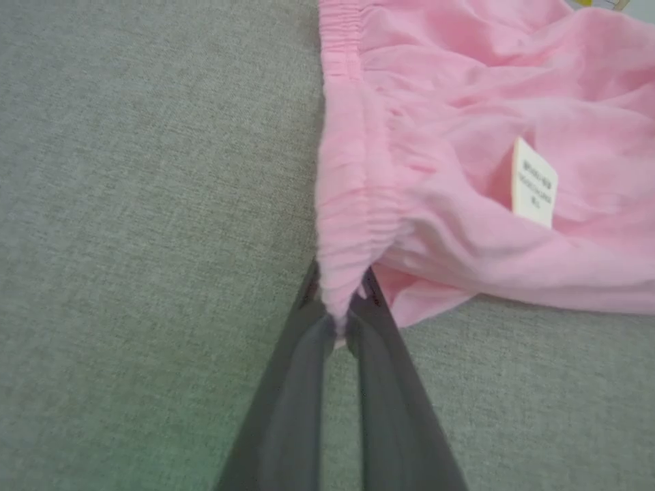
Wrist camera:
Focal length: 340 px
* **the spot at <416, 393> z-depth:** 63 millimetres
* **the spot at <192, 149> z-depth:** 130 millimetres
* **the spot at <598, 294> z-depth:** 125 millimetres
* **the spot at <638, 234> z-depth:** 134 millimetres
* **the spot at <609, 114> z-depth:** 144 millimetres
